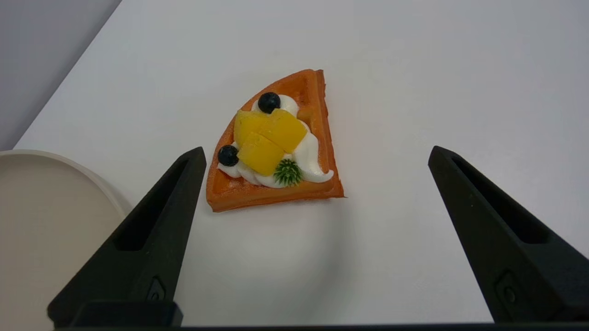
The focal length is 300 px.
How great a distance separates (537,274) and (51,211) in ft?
0.968

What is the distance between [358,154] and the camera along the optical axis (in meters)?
0.212

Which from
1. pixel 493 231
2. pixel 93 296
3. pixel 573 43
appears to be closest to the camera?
pixel 93 296

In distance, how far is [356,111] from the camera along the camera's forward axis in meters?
0.220

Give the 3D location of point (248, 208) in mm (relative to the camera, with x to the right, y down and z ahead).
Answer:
(-37, 28, 215)

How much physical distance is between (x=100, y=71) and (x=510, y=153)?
0.334m

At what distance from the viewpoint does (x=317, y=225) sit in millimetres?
206

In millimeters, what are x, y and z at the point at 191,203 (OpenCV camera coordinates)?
(-37, 12, 102)

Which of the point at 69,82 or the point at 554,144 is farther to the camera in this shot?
the point at 69,82

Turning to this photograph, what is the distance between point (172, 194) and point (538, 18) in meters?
0.276

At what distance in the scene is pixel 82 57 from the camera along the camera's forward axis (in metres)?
0.268

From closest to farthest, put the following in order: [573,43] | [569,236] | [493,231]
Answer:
1. [493,231]
2. [569,236]
3. [573,43]

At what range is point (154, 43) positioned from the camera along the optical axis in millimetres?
260

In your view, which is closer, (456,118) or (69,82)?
(456,118)

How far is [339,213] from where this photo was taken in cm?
20.5

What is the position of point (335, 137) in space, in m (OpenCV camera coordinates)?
(0.027, -0.023, 0.218)

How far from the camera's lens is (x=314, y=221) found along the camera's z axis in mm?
207

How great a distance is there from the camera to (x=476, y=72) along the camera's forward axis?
0.214 m

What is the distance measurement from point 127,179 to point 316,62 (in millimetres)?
176

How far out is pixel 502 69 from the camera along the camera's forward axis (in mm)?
212

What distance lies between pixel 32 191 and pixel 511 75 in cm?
37.0

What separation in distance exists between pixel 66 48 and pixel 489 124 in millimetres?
350
